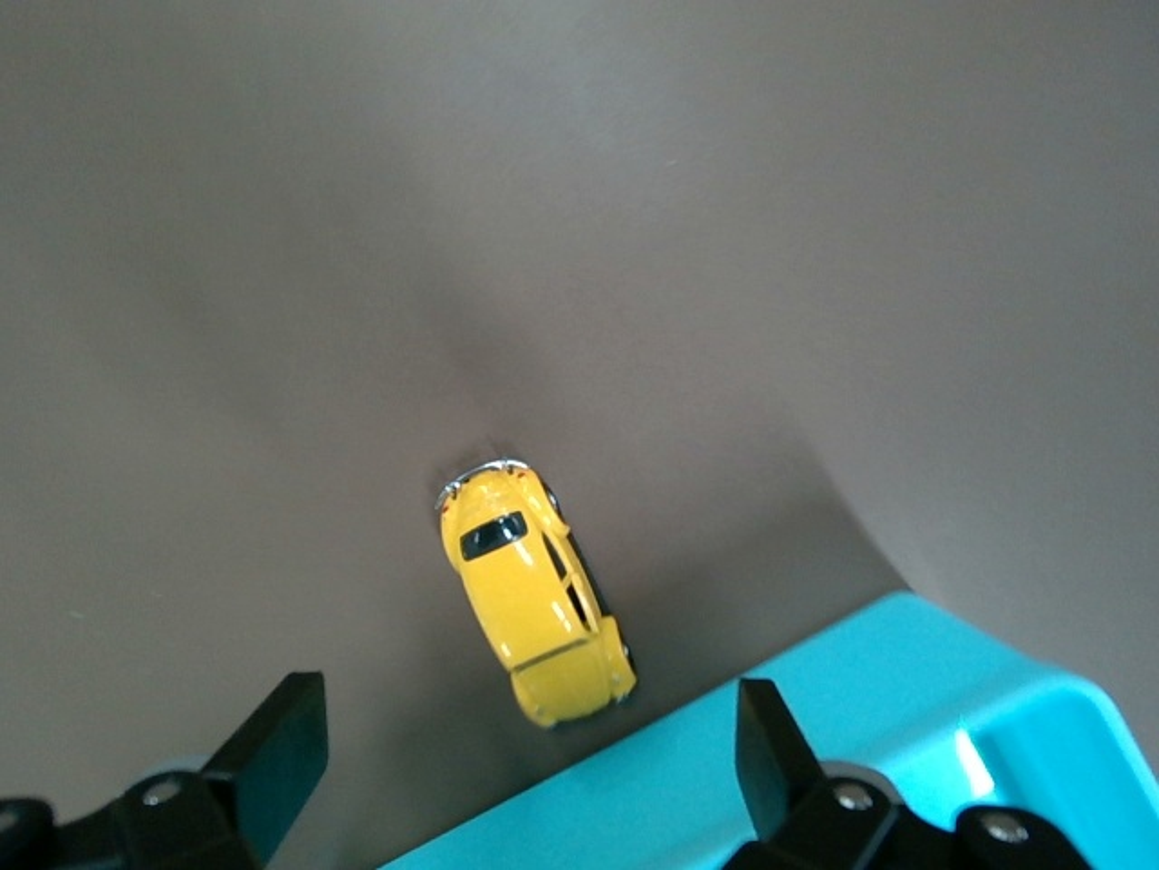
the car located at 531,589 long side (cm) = 10.7
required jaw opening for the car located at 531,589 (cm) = 4.6
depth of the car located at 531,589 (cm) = 26.0
